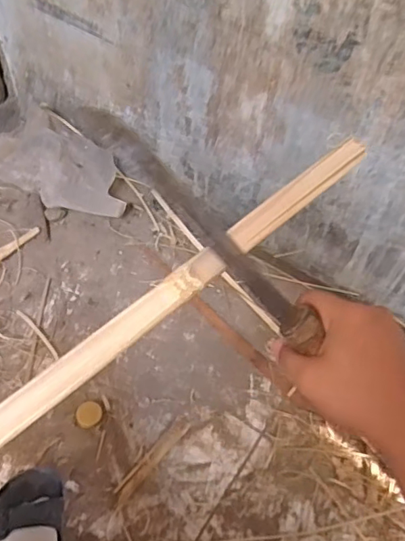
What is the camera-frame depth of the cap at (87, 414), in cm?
81.2
